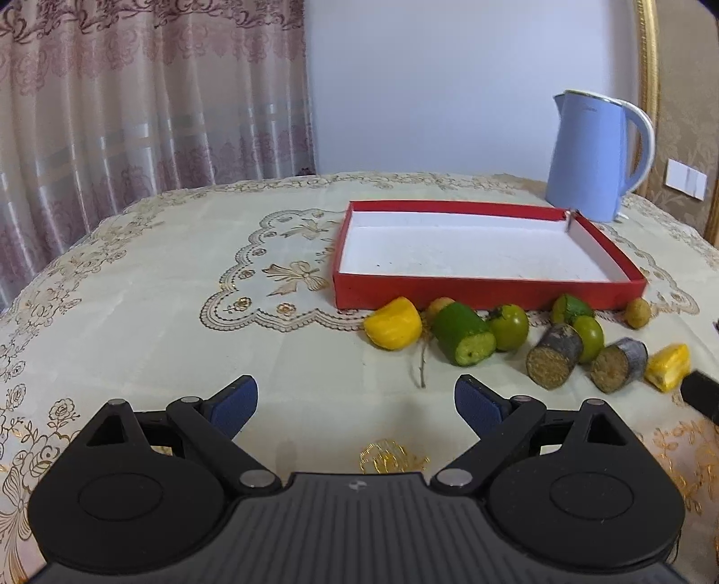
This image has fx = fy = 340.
(1) If the image were cropped to keep only x < width / 2, would the blue electric kettle be cut out?
Solution: Yes
(2) With y growing downward, would a filter keeping objects whose y is greater than the y of the blue electric kettle keep the cut green fruit at (465, 339)?
Solution: Yes
(3) If you index the photo as a matrix with rows counted from the top, does the blue electric kettle sit in an earlier row than the cut green fruit at (465, 339)?
Solution: Yes
(4) Which way should I slide the crop box to centre the blue electric kettle, right or left?
Solution: Right
(5) To centre the shallow red cardboard tray at (477, 254), which direction would be productive to pan, right or left?
Solution: Right
